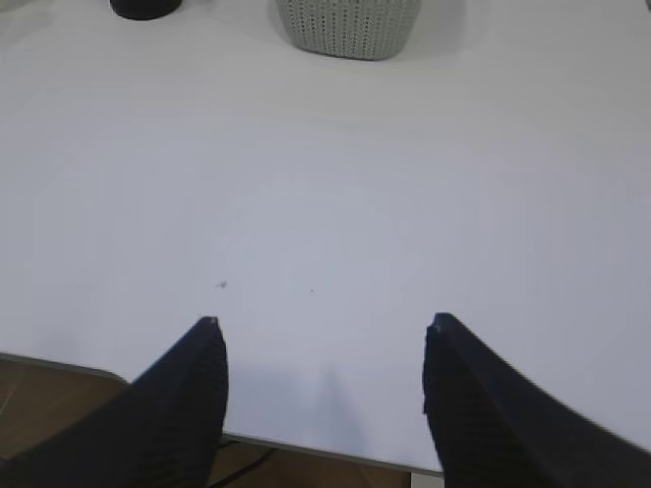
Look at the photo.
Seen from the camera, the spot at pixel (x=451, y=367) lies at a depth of 3.9 inches.
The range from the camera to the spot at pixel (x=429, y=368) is 4.4 inches.
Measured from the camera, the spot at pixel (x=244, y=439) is 12.5 inches away.
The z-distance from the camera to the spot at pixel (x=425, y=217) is 16.0 inches.
